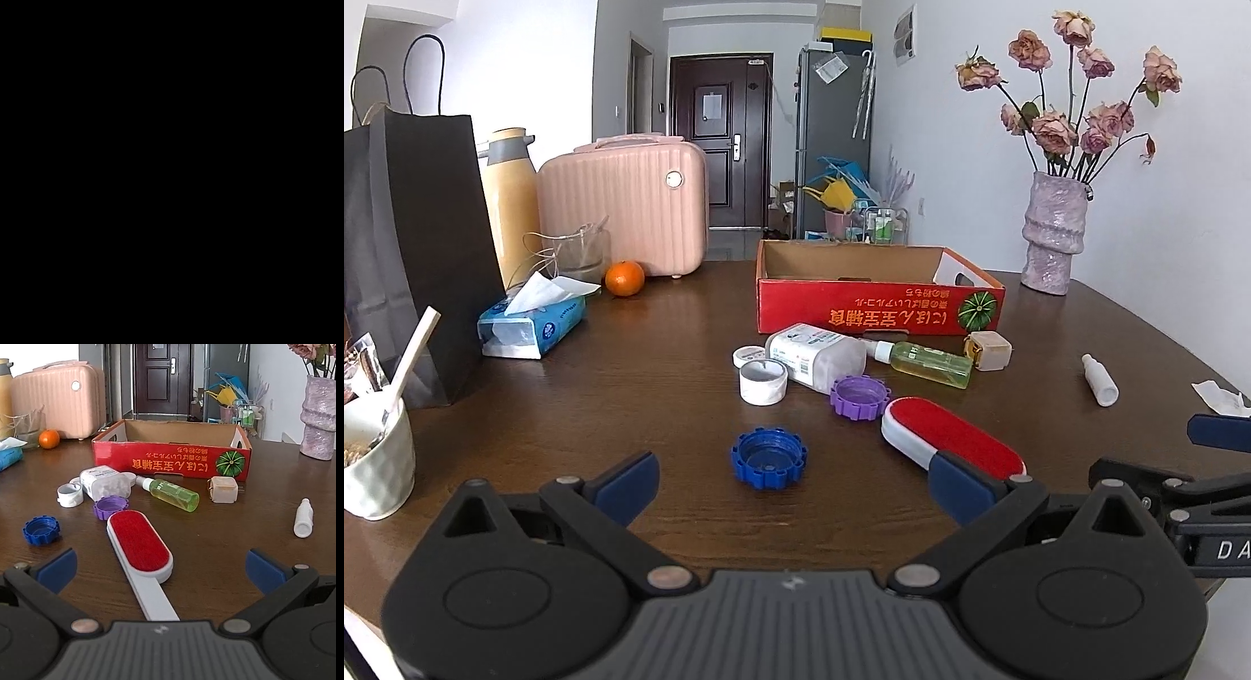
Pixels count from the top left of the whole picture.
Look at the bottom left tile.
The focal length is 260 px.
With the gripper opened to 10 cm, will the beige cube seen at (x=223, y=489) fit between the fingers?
yes
